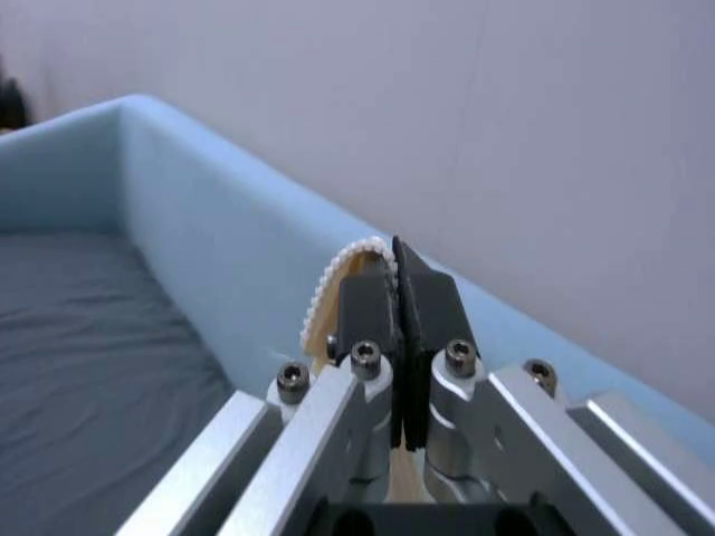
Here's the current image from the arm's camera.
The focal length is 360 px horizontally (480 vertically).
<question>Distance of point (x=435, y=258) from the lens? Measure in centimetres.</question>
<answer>67.7</answer>
